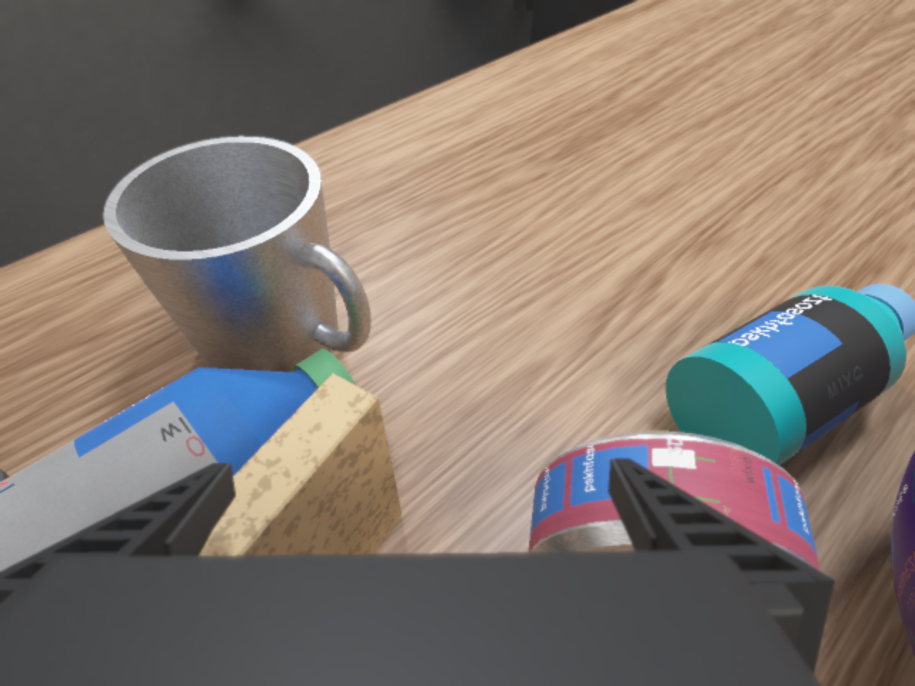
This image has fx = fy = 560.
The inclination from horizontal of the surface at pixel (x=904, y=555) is 75 deg.
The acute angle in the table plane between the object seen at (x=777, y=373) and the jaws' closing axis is 31 deg.
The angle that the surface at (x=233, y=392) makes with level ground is 36 deg.
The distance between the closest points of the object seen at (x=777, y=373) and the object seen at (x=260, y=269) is 0.132m.
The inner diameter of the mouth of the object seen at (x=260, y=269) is 0.077m.
